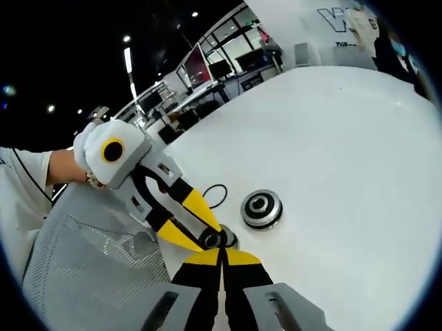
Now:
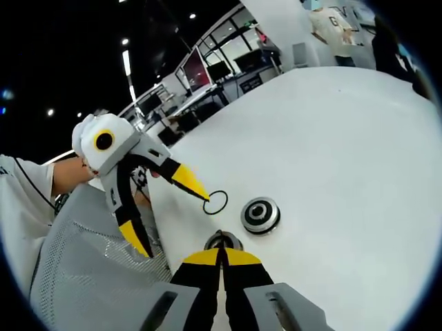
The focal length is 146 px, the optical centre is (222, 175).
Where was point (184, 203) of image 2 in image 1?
hidden
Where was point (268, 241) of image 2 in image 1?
[268, 237]
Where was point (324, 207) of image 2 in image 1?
[326, 202]
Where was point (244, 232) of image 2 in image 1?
[244, 227]
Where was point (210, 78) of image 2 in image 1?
[211, 75]
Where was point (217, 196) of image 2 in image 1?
[216, 190]
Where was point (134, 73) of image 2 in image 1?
[135, 70]
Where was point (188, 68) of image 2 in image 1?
[190, 65]
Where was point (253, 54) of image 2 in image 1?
[254, 53]
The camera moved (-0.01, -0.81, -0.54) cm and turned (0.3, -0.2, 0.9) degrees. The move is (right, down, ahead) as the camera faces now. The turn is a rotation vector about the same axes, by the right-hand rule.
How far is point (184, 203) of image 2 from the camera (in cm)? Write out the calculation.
Match in image 1: hidden, so can't triangulate
Depth ~ 25.1 cm
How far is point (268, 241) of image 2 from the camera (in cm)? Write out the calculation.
Match in image 1: (268, 237)
Lens distortion: too large to triangulate
Depth ~ 13.4 cm
